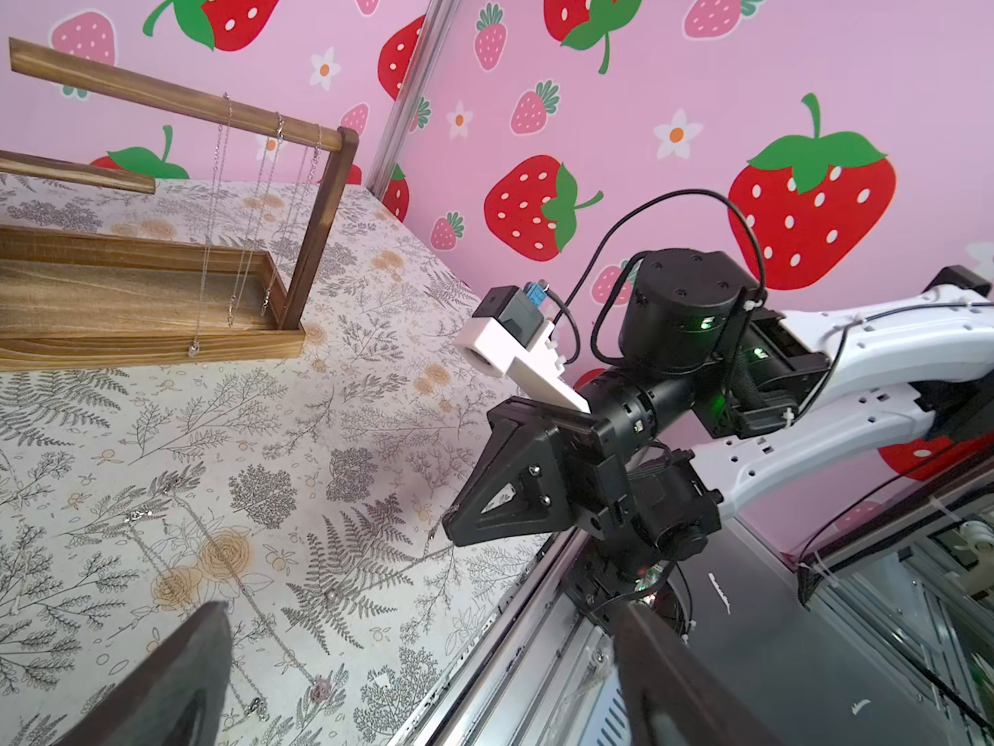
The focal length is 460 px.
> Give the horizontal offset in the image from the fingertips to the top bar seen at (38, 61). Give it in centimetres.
23.9 cm to the left.
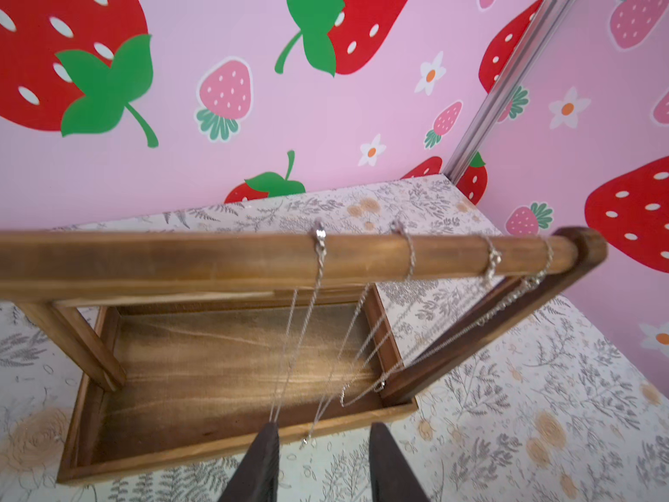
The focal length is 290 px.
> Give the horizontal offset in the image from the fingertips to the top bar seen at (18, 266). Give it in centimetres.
7.5 cm to the left.
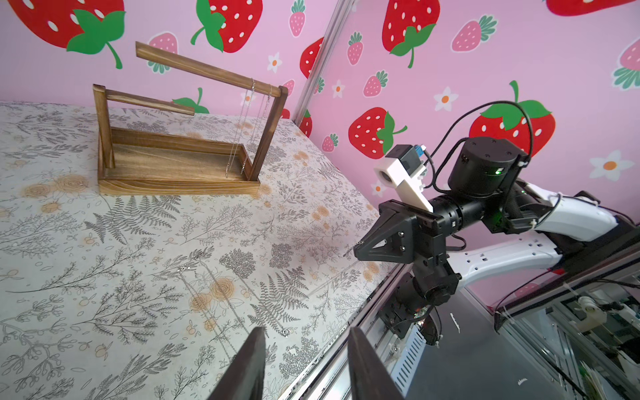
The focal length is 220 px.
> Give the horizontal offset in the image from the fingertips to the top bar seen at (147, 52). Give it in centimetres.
21.3 cm to the left.
